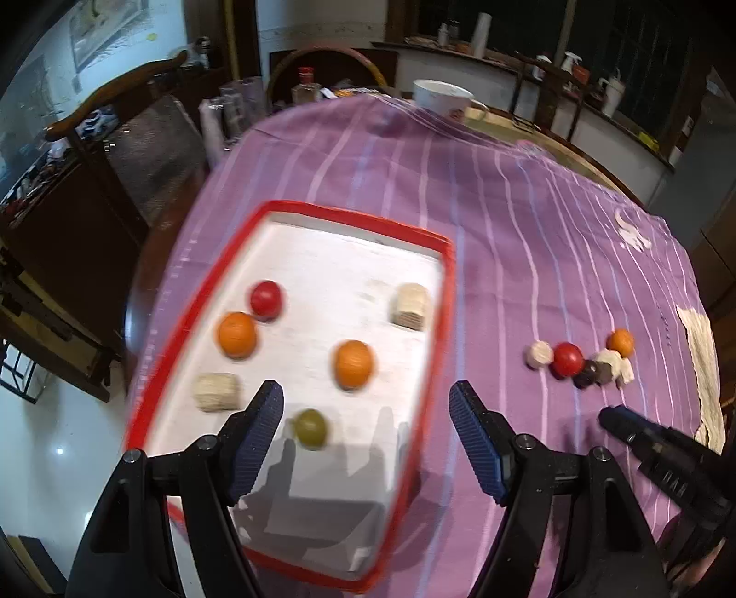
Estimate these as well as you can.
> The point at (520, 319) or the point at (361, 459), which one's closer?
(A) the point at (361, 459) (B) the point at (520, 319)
(A) the point at (361, 459)
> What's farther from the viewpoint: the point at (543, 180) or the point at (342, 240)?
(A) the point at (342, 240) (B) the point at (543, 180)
(B) the point at (543, 180)
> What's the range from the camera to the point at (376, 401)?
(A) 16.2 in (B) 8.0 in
(B) 8.0 in
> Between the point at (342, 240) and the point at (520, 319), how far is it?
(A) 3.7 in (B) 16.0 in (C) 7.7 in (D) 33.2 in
(C) 7.7 in
